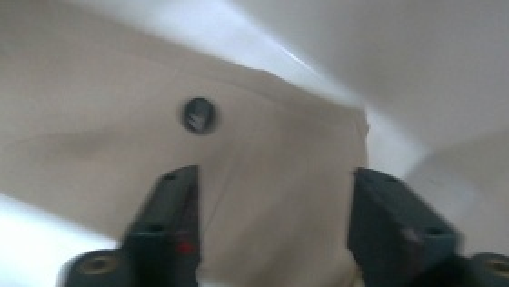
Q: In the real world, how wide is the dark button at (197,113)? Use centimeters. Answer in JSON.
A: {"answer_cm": 1.5}
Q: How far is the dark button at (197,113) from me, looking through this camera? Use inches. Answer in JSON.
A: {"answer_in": 7.2}
